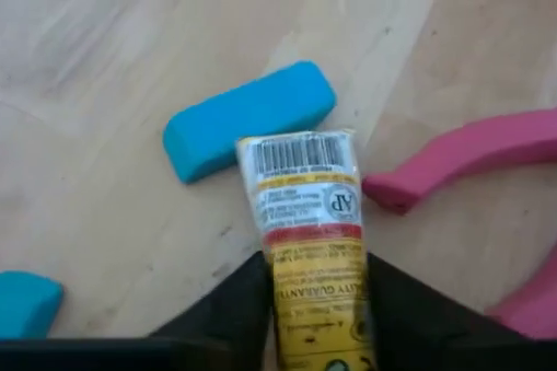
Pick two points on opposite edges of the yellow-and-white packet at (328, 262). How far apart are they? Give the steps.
Physical size ≈ 2.3 cm
Endpoints: (270, 270), (367, 258)
Size in the image = √((367 − 270)² + (270 − 258)²) = 98 px
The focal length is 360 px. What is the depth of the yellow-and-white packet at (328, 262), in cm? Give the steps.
Distance = focal length × physical size ÷ size in the image = 360 × 2.3 ÷ 98 = 8.4 cm
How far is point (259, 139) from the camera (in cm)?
9.1
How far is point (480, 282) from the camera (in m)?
0.099
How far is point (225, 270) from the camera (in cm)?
10.2
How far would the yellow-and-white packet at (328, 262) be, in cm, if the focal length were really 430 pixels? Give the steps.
Distance = focal length × physical size ÷ size in the image = 430 × 2.3 ÷ 98 = 10.1 cm
